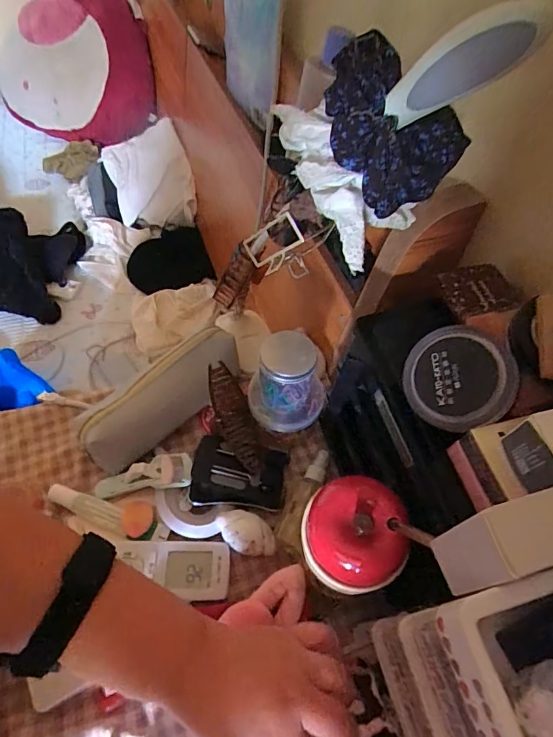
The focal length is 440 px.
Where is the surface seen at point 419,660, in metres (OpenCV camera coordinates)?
(0.089, 0.182, 0.274)

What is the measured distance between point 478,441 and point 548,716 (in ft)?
0.444

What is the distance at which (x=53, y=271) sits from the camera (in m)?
1.129

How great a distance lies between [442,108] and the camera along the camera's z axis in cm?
30.1

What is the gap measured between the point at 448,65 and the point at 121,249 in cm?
99.4

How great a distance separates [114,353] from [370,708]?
2.652 feet

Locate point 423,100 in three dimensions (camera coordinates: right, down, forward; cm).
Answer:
(9.7, -17.8, 29.1)

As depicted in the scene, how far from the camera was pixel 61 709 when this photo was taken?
1.205 feet

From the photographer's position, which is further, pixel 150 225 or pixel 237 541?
pixel 150 225

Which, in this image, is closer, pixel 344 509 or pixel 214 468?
pixel 344 509

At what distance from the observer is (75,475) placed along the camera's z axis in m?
0.486

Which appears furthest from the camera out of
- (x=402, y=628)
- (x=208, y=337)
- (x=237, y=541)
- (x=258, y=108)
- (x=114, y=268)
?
(x=114, y=268)

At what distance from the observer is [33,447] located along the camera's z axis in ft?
1.656

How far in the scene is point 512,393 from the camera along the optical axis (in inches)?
10.87

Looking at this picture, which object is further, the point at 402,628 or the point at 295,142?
the point at 295,142

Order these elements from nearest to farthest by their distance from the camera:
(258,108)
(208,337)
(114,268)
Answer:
(208,337) < (258,108) < (114,268)

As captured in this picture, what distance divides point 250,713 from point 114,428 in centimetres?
28.3

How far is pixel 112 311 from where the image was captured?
102.8 cm

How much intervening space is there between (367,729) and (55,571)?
0.254 meters

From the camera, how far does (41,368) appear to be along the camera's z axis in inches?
37.02

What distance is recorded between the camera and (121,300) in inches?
41.40

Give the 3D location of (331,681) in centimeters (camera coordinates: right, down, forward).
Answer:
(3.7, 21.1, 29.8)

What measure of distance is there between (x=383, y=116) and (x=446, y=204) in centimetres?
11.8
